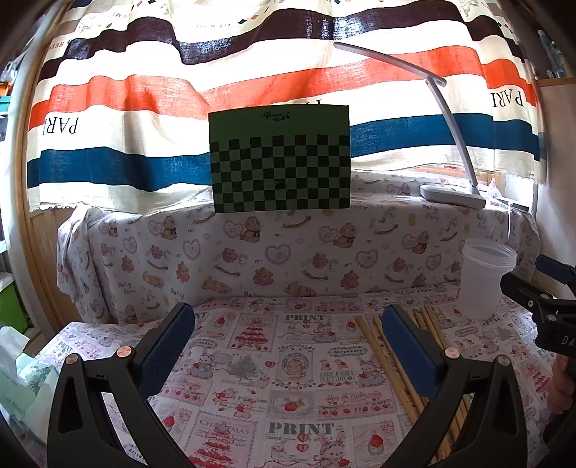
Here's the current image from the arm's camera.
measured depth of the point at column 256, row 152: 25.2 cm.
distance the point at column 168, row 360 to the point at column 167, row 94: 36.2 cm.
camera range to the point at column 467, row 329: 21.3 cm.
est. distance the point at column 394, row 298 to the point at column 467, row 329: 13.7 cm.
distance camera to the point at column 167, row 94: 25.5 cm.
